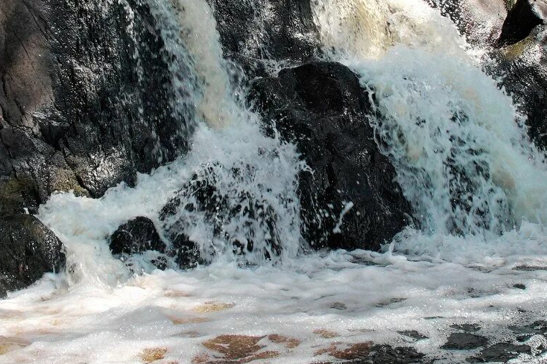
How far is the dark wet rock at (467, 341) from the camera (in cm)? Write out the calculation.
Opposite edges: (444, 344), (487, 343)
Physical size ~ 22.1 cm
Size in pixels = sqrt((487 - 444)**2 + (344 - 343)**2) = 43 px
Focal length ~ 740 px
Distance from the camera = focal length * physical size / size in pixels = 740 * 22.1 / 43 = 380.3 cm
